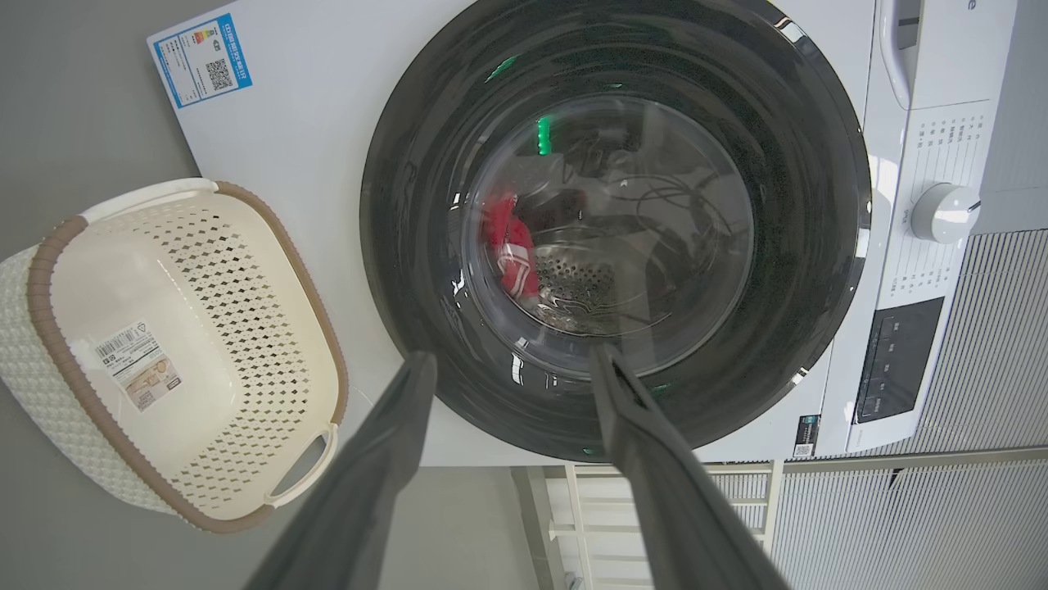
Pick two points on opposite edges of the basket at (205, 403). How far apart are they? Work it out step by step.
Real span ≈ 28.0 cm
Edge pixels: (85, 212), (272, 510)
Span in pixels = sqrt((272 - 85)^2 + (510 - 212)^2) = 352 px
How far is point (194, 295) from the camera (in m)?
0.425
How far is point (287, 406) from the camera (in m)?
0.455
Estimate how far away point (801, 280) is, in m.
0.352
